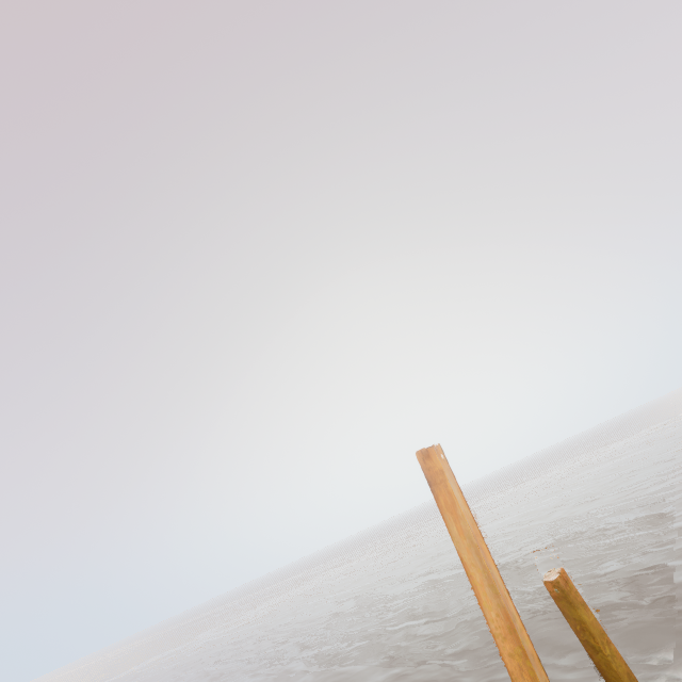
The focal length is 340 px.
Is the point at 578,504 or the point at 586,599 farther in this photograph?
the point at 578,504

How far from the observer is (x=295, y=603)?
2029 inches

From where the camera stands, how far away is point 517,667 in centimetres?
377

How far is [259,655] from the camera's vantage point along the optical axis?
28.5m

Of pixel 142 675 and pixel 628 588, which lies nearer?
pixel 628 588

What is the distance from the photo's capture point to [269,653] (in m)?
27.8

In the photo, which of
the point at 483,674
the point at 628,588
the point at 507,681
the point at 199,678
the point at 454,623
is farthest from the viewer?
the point at 199,678

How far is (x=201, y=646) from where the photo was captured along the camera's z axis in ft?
168

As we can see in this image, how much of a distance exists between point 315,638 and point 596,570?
820 inches

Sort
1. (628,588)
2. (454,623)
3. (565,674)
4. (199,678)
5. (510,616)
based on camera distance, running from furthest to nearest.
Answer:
(199,678)
(454,623)
(628,588)
(565,674)
(510,616)

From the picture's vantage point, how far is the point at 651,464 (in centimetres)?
3506

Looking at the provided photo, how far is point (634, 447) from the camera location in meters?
56.4

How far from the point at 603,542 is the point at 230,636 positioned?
5129 cm

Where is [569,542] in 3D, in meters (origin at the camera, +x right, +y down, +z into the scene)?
(14.33, 12.66, 21.38)

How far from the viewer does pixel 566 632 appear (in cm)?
1174

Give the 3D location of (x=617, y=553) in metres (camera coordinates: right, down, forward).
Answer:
(13.33, 10.25, 16.44)

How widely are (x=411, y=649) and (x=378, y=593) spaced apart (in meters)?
18.6

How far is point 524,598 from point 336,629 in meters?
16.6

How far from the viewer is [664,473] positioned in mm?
28406

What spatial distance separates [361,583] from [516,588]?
1213 inches

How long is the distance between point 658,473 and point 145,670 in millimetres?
73041

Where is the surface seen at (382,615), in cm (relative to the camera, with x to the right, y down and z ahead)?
(290, 1939, 2409)

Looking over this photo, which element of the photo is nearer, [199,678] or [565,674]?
[565,674]
